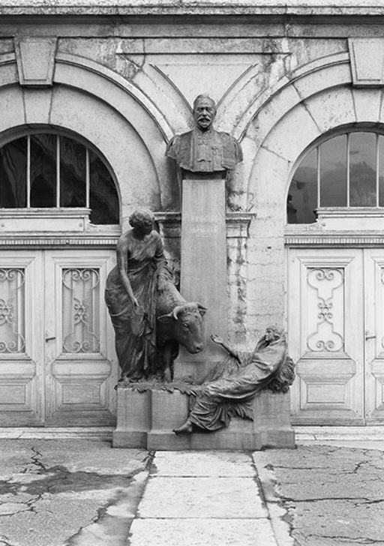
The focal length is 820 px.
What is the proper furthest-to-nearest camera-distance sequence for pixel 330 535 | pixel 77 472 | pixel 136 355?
pixel 136 355
pixel 77 472
pixel 330 535

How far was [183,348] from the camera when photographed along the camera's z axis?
8648 mm

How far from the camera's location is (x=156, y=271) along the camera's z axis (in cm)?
866

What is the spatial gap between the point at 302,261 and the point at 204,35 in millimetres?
2881

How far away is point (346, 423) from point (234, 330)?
5.79 ft

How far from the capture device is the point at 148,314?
8.55m

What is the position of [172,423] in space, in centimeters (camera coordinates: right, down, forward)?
(-20, 153, 832)

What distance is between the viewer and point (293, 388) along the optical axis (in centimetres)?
971

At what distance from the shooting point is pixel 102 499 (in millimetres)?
6398

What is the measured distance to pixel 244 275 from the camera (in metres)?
9.38

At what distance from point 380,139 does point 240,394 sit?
375 centimetres

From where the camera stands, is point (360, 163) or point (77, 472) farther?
point (360, 163)

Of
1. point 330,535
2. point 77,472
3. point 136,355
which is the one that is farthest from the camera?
point 136,355

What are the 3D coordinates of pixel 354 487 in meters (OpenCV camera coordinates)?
(1.34, 1.77, 6.73)

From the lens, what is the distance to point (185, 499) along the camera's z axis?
20.7ft

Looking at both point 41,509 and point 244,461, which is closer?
point 41,509

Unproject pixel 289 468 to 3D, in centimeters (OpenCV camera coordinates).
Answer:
(88, 178, 743)

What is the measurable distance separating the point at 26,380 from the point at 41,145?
2826mm

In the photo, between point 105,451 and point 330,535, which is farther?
point 105,451

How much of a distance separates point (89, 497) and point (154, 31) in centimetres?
548

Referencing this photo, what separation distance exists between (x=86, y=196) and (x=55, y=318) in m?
1.50

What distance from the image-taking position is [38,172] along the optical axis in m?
9.83

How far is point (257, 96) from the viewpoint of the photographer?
31.0ft
